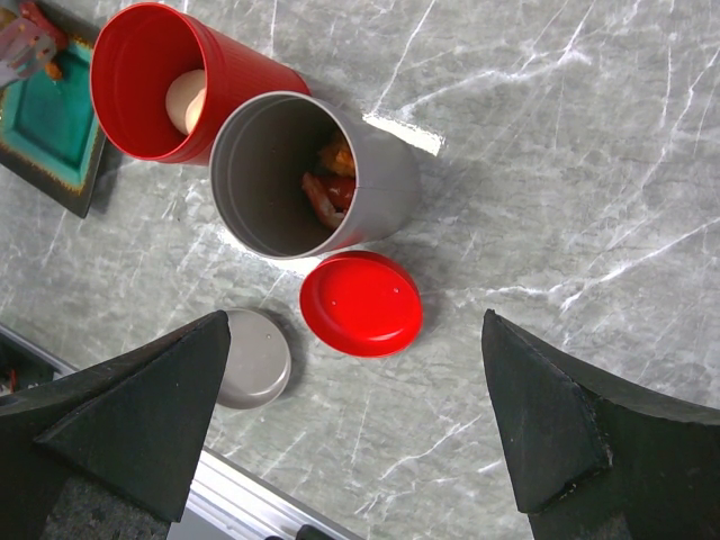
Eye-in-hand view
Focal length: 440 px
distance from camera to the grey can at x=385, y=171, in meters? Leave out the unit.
0.302
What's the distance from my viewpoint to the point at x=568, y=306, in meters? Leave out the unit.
0.372
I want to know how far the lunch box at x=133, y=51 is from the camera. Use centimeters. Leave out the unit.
33.3
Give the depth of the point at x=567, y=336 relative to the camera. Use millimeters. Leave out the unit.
376
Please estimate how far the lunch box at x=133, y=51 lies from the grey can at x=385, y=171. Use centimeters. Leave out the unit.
21.7
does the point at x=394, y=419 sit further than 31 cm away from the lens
yep
